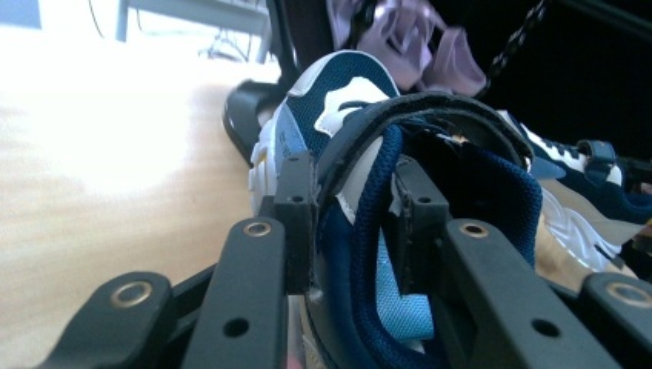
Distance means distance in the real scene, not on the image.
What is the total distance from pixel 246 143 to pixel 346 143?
10.61 inches

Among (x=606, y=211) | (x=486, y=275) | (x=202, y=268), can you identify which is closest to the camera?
(x=486, y=275)

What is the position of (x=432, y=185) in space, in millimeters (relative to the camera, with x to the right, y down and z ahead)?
(29, 0, 88)

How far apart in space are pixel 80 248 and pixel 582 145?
0.487m

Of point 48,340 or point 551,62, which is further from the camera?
point 551,62

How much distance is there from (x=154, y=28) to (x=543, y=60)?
6.554ft

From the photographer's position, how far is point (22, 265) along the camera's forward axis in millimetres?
188

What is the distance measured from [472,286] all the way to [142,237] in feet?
0.757

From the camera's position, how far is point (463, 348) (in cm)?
6.3

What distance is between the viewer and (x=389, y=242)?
0.096 metres

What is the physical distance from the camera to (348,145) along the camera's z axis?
96 mm

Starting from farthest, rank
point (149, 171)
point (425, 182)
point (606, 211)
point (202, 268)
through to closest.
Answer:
1. point (606, 211)
2. point (149, 171)
3. point (202, 268)
4. point (425, 182)

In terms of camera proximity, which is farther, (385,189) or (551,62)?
(551,62)

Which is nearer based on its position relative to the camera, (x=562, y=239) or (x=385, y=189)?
(x=385, y=189)

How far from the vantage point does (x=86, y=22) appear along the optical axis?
1.597 meters

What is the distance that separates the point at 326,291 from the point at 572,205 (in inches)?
14.85

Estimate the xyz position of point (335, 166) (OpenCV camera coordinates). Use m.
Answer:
(0.003, -0.005, 0.096)

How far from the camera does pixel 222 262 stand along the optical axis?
0.065m

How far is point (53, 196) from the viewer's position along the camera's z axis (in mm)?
227

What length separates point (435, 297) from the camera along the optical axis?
80 millimetres

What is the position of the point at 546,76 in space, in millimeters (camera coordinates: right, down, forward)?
(796, -386, 1182)

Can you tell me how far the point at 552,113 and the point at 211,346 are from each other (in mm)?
1419

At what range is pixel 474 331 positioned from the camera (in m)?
0.066
